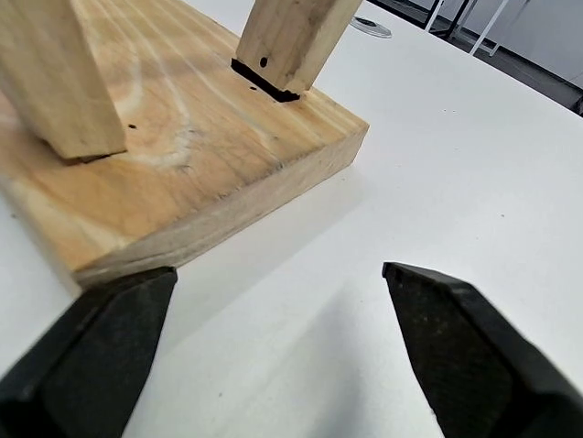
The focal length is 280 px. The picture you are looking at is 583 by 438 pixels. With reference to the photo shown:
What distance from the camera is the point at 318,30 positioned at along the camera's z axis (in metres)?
0.142

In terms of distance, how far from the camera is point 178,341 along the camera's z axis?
3.64 inches

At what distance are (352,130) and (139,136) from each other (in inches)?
4.31

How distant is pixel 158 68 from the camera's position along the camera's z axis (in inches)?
6.06

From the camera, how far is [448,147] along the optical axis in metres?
0.227

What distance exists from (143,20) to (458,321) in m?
0.243

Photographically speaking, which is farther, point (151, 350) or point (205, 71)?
point (205, 71)

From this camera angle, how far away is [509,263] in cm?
15.6

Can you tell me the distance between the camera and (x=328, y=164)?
160 mm

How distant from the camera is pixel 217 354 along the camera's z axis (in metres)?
0.093

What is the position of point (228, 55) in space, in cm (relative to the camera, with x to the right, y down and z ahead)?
(-4.1, -10.5, 18.9)

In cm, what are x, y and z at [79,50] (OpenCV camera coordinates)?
(-5.8, -4.6, 7.9)

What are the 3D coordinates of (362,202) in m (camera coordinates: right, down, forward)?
(0.042, -0.009, 0.165)

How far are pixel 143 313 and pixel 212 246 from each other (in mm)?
47

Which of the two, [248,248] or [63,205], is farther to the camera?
[248,248]

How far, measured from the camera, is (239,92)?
16.0 cm

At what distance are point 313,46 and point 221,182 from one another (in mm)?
92

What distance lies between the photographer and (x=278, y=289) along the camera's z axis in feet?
0.374

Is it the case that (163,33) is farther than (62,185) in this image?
Yes

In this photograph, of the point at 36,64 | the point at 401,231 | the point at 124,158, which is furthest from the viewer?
the point at 401,231

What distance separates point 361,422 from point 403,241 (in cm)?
9.1

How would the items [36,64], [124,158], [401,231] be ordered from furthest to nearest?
[401,231] → [124,158] → [36,64]

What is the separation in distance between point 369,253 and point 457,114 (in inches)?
8.13
